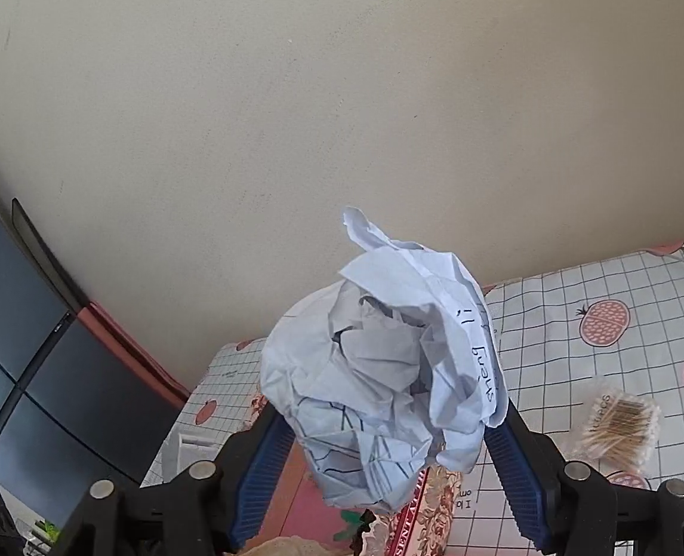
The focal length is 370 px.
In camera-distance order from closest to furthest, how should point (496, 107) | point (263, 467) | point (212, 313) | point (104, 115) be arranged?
point (263, 467), point (496, 107), point (104, 115), point (212, 313)

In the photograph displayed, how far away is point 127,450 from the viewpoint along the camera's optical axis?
1276mm

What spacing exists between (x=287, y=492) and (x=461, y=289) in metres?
0.431

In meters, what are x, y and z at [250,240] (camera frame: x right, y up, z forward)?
(-0.189, 0.076, 0.737)

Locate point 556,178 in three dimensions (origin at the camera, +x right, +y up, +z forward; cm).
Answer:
(28.1, 13.8, 41.8)

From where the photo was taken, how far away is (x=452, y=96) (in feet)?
1.343

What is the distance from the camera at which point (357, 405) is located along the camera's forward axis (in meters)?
0.086

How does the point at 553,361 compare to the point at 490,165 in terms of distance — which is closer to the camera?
the point at 553,361

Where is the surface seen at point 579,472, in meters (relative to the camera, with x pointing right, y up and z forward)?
(0.054, -0.045, 0.063)

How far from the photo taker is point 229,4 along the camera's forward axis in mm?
415

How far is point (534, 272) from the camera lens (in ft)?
1.721

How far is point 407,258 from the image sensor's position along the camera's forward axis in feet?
0.307

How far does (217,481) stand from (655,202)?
561 mm

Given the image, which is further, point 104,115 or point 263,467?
point 104,115

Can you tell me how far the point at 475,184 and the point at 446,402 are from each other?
0.455m

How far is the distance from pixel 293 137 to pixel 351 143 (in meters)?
0.096

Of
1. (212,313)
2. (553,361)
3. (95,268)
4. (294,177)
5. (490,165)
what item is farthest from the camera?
(95,268)

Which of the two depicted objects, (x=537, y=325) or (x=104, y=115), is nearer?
(x=537, y=325)

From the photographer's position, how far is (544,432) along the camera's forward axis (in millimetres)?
292

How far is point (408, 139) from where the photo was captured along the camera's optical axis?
47.5 cm

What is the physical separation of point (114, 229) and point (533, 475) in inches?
45.33

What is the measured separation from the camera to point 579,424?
27.3cm

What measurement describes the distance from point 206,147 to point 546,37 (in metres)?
0.568
